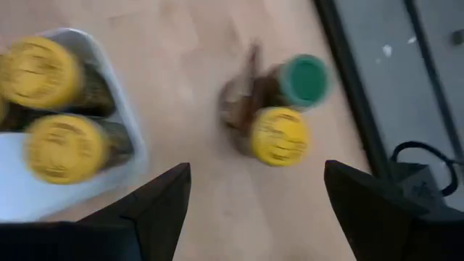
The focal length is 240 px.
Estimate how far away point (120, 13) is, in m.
0.27
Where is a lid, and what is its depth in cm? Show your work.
Position in the image: (279, 131)
Edges: (280, 107), (280, 165)
Size in pixels = 165 - 107 = 58 px
True size ≈ 4.6 cm
Distance from the camera = focal length × true size / size in pixels = 240 × 4.6 / 58 = 19.0 cm
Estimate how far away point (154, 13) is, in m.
0.28
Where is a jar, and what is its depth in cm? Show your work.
Position in the image: (51, 83)
Edges: (54, 110), (62, 45)
Size in pixels = √((62 - 54)² + (110 - 45)²) = 65 px
True size ≈ 4.5 cm
Distance from the camera = focal length × true size / size in pixels = 240 × 4.5 / 65 = 16.6 cm
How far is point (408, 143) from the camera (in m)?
1.12
